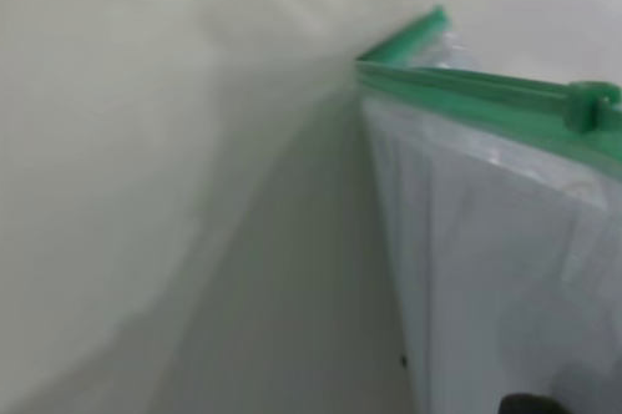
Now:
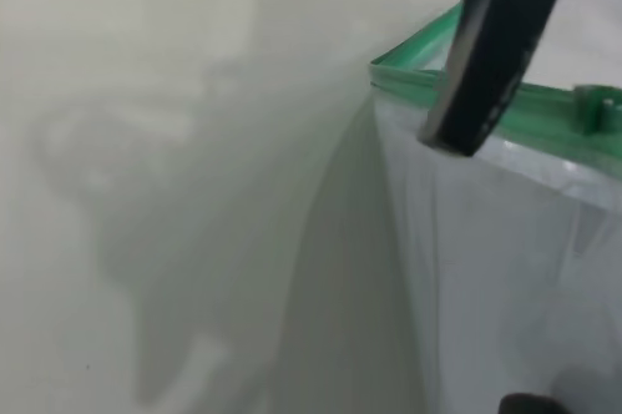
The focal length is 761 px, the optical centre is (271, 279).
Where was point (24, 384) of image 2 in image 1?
[119, 214]
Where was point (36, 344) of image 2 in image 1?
[139, 185]
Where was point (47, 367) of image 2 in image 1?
[143, 208]
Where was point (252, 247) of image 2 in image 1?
[337, 181]
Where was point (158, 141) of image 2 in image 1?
[284, 61]
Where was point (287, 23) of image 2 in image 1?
[413, 11]
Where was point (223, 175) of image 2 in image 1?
[330, 111]
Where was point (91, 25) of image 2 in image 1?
out of view
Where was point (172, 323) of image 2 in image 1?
[255, 216]
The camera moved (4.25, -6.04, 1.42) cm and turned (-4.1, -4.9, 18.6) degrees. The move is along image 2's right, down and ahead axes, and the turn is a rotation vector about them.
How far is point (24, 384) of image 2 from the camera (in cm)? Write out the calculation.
Match in image 1: (119, 214)
Lens distortion: small
With the camera's turn undone = (119, 214) rotated by (4.1, 4.9, -18.6) degrees = (163, 202)
Disparity in y = 202 − 384 = -182 px
Pixels from centre = 202 − 279 = -77 px
Depth = (focal length × move down − pixels from centre × move ahead) / disparity = (761 × (-6.04) − (-77) × 1.42) / (-182) = (-4596.44 − (-109.34)) / (-182) = -4487.1 / (-182) = 24.7 cm
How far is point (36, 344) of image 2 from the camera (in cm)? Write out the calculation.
Match in image 1: (139, 185)
Lens distortion: small
With the camera's turn undone = (139, 185) rotated by (4.1, 4.9, -18.6) degrees = (172, 168)
Disparity in y = 168 − 344 = -176 px
Pixels from centre = 168 − 279 = -111 px
Depth = (focal length × move down − pixels from centre × move ahead) / disparity = (761 × (-6.04) − (-111) × 1.42) / (-176) = (-4596.44 − (-157.62)) / (-176) = -4438.82 / (-176) = 25.2 cm
